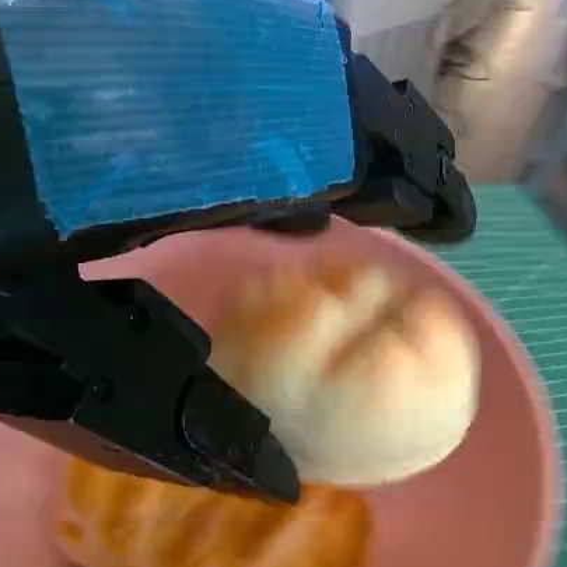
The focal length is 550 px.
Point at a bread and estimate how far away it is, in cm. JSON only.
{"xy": [182, 548], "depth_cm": 16.1}
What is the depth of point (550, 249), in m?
0.444
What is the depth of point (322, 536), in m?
0.171
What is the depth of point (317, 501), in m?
0.176
